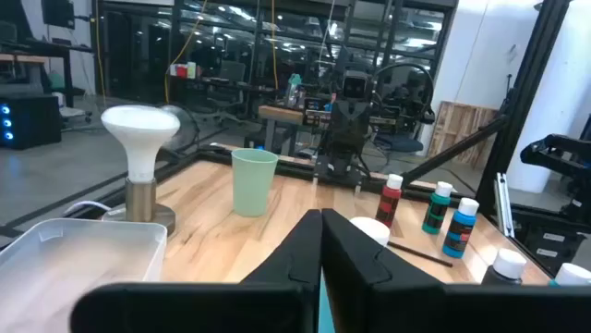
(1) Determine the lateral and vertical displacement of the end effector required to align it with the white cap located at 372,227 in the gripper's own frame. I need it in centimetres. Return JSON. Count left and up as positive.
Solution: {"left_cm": -4.1, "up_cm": -5.1}
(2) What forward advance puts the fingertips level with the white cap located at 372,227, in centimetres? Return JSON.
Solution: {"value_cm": 8.1}
